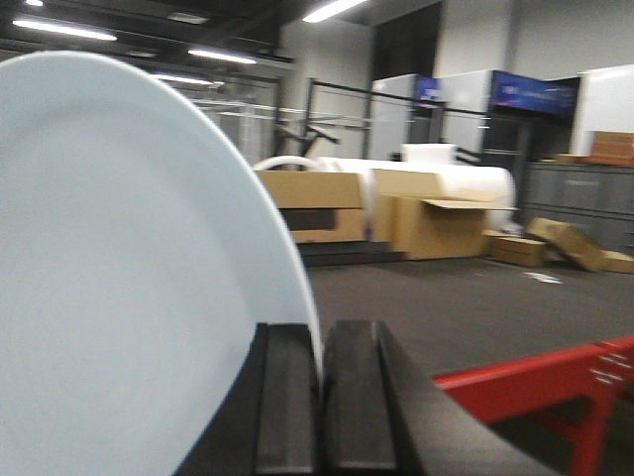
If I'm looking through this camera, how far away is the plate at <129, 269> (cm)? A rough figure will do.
17 centimeters
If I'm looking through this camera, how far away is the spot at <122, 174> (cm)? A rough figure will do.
17 centimeters
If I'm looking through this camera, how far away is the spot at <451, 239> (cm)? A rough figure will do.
205 centimeters
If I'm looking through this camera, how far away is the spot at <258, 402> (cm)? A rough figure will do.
9 centimeters
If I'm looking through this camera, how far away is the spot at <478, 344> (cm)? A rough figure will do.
107 centimeters
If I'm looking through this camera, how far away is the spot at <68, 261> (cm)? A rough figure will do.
18 centimeters
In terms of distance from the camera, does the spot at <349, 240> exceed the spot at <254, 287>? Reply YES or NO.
YES
